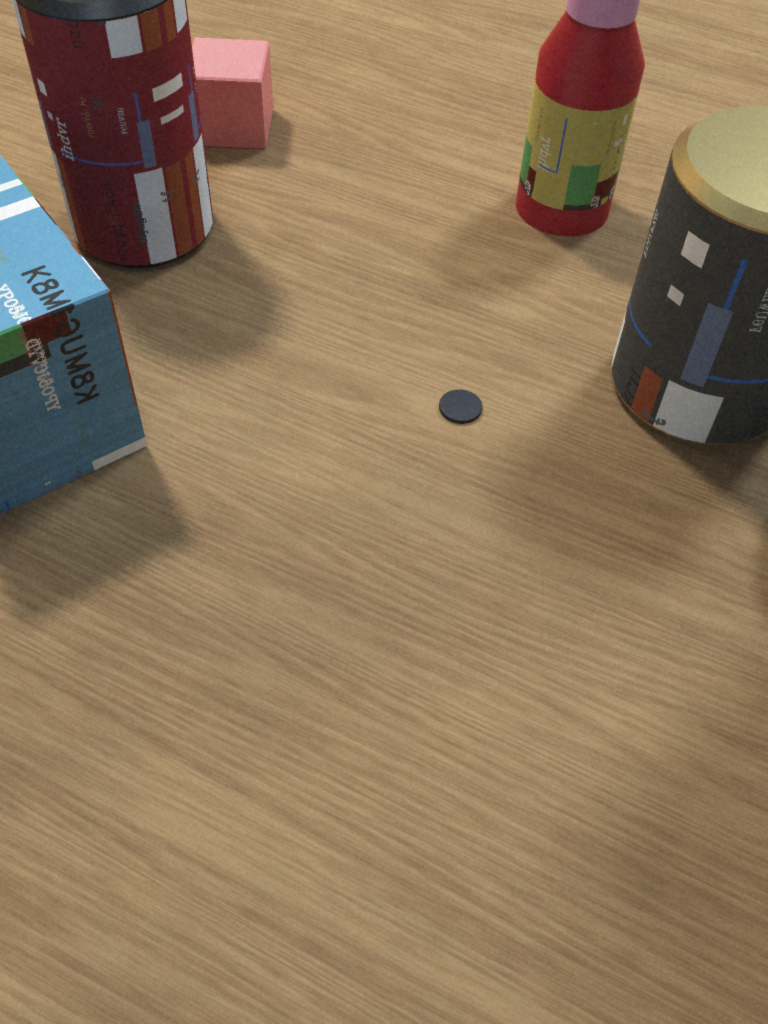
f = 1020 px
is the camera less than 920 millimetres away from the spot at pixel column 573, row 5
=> yes
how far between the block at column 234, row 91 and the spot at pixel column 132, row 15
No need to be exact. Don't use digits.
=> one hundred twenty-nine millimetres
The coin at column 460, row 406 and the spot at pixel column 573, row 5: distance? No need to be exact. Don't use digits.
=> one hundred seventy-two millimetres
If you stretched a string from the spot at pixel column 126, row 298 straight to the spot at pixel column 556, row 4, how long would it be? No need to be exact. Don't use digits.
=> three hundred fifty-nine millimetres
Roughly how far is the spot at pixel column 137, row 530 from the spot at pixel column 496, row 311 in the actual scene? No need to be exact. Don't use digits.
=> one hundred ninety millimetres
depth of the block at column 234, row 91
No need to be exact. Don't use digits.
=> five hundred four millimetres
